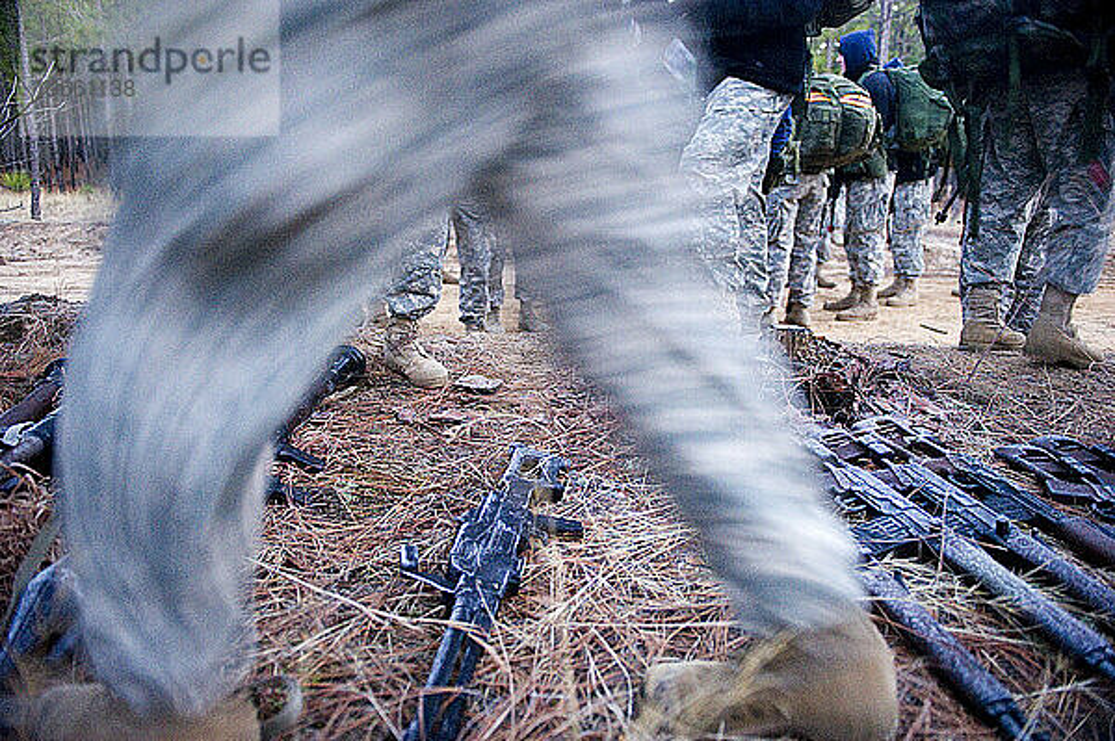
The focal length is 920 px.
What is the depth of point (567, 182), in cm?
137.8
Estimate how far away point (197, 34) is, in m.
1.318
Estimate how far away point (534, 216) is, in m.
1.388
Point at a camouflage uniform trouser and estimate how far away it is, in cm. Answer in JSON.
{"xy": [734, 186], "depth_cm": 294.1}
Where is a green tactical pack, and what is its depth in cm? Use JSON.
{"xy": [837, 123], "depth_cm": 445.7}
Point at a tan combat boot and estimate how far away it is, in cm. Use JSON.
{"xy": [1058, 333], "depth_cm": 359.4}
